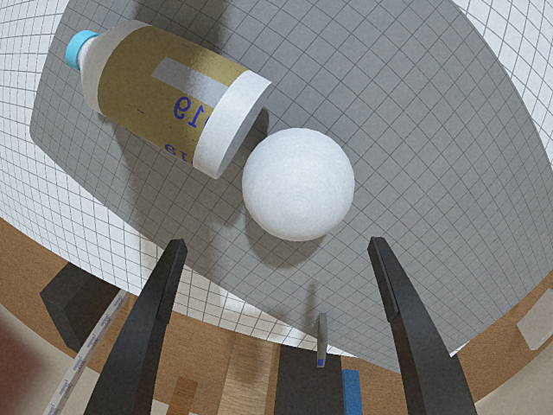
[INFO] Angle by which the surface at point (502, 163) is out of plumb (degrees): 90
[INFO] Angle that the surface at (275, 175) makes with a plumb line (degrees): 54
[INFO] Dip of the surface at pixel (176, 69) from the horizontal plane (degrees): 35
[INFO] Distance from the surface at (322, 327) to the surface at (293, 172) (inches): 7.4
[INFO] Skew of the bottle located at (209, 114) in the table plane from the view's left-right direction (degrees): 30
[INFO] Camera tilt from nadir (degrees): 28
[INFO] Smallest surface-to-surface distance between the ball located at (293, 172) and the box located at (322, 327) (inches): 5.0
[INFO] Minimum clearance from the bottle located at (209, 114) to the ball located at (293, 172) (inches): 0.4
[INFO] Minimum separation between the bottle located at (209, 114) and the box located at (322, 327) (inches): 7.2
